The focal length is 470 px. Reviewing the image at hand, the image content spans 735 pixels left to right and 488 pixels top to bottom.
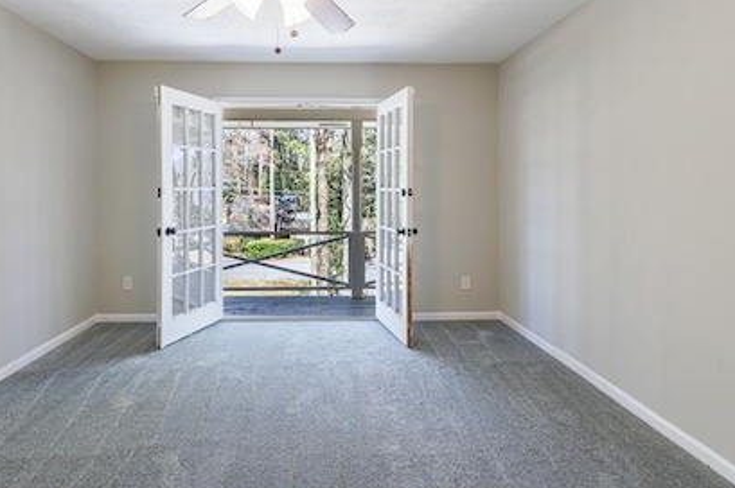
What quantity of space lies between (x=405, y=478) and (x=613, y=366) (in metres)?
1.47

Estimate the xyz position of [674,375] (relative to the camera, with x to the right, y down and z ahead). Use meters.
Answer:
(1.36, 0.58, 2.42)

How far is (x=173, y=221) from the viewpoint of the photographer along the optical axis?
11.1 feet

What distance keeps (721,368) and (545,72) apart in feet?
6.93

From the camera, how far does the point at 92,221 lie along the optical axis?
3.70m

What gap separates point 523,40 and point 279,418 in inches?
121

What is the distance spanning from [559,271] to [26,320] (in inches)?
139

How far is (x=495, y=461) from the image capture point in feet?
7.14

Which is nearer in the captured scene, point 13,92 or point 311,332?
point 13,92

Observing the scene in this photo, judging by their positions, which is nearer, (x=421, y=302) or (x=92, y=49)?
(x=92, y=49)

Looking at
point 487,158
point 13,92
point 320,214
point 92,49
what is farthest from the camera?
point 320,214

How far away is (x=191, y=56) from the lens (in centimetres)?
360

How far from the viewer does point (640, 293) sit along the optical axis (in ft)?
8.57

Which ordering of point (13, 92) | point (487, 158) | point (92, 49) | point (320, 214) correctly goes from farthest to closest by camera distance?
point (320, 214) → point (487, 158) → point (92, 49) → point (13, 92)

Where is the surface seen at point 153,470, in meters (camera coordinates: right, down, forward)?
(-0.88, 0.92, 1.94)

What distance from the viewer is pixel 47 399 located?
2.47 metres

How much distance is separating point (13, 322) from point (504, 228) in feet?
12.2

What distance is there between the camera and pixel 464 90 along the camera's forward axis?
4.16m

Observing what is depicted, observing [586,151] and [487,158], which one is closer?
[586,151]

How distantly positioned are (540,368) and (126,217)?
10.9ft

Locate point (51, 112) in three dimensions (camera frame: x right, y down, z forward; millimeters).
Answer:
(-2244, -933, 3019)

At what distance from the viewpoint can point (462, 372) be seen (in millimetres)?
3140

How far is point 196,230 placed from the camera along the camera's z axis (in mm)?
3705
